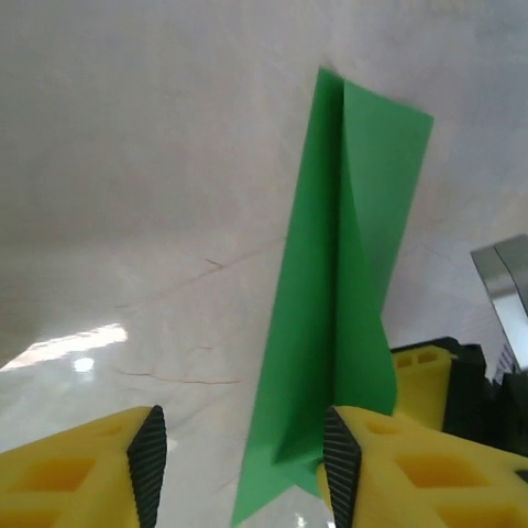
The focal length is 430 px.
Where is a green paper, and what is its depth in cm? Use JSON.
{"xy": [328, 352], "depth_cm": 21.4}
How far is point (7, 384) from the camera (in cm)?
9.9
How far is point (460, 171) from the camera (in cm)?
27.7
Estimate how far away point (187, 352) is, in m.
0.14
